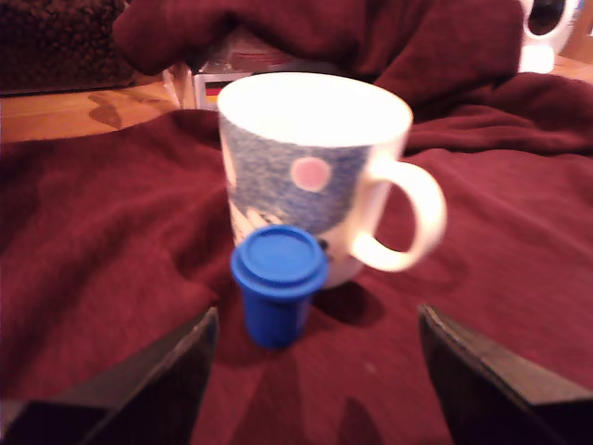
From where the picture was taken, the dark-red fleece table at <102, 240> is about 205 millimetres away.
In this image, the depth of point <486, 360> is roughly 90 millimetres.
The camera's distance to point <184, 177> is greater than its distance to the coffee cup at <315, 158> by 119 millimetres.
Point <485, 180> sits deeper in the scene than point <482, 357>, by 207 millimetres.
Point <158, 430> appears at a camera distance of 90 millimetres.
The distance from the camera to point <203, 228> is 219 millimetres.
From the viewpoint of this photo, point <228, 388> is 153 millimetres away.
